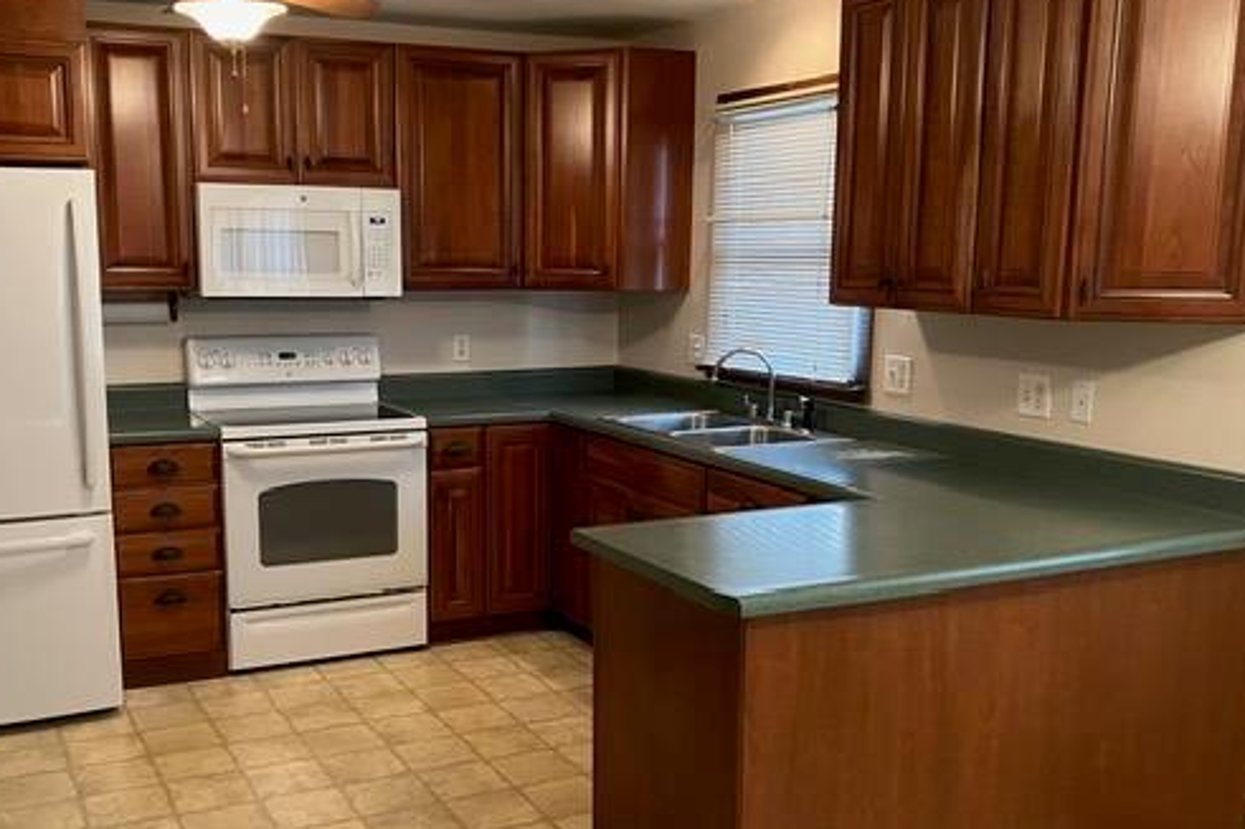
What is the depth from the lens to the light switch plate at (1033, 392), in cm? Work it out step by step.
Edges: (1033, 372), (1034, 417)
Real size across the view: about 12.0 cm
Apparent size = sqrt((1034 - 1033)^2 + (417 - 372)^2) = 45 px
Focal length: about 1300 px
Depth = focal length * real size / apparent size = 1300 * 12.0 / 45 = 346.7 cm
